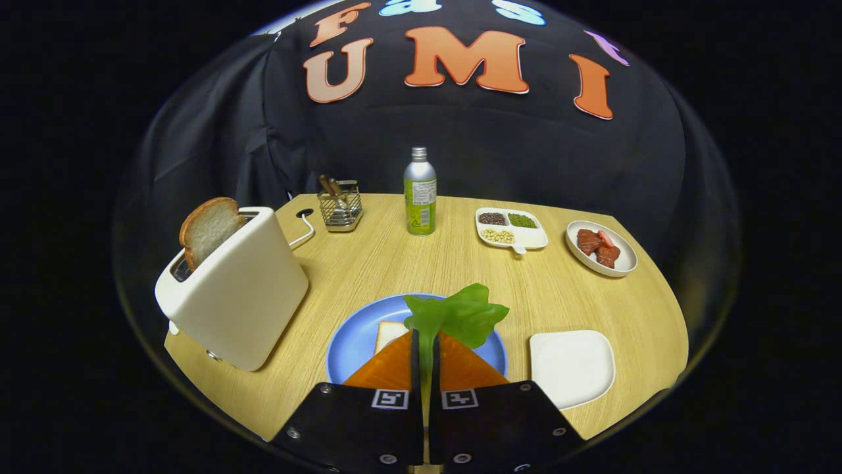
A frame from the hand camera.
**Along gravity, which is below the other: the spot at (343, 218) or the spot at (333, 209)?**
the spot at (343, 218)

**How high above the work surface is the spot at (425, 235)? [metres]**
0.000m

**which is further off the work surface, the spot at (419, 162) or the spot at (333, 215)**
the spot at (419, 162)

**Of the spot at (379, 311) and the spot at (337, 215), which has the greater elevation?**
the spot at (337, 215)

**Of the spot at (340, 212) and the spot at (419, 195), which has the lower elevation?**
the spot at (340, 212)

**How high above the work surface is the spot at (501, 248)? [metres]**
0.000m

